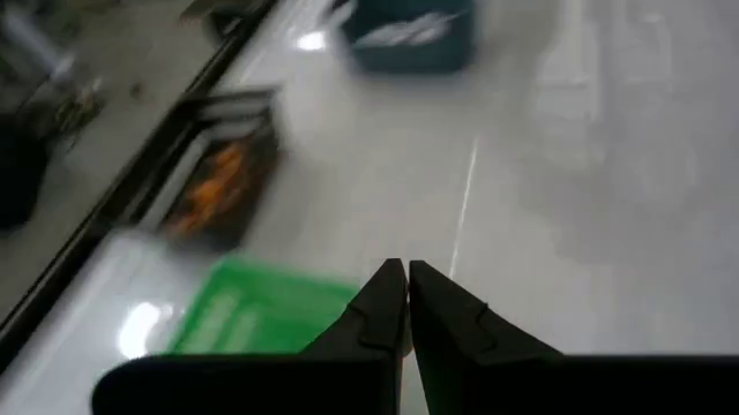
Operator: The point at <456, 182>: more than 20 cm from the lens or not?
Robot: yes
Operator: ok so the point at <165, 332> and the point at <59, 106>, which one is further away from the camera in this shot
Robot: the point at <59, 106>
Operator: What's the distance to the point at <120, 106> from the camera position? A rough figure will do.
Robot: 229 cm
Operator: I'd like the distance from the camera to the point at <62, 29>. A rough figure will do.
Robot: 322 cm
Operator: How far does the camera sit from the point at <323, 223>? A rough figure will do.
Robot: 29 cm
